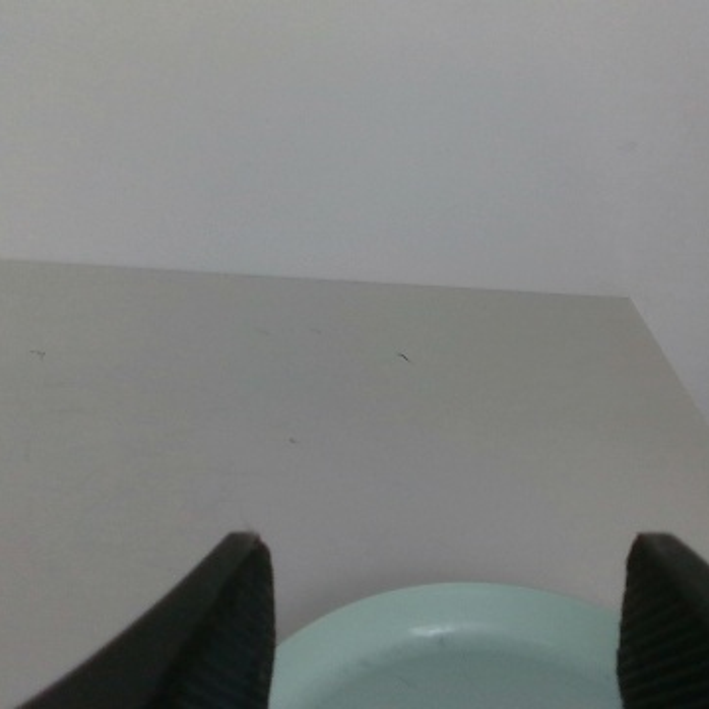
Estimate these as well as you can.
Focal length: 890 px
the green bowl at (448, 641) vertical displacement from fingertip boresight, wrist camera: down: 14 cm
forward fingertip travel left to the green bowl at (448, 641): 17 cm
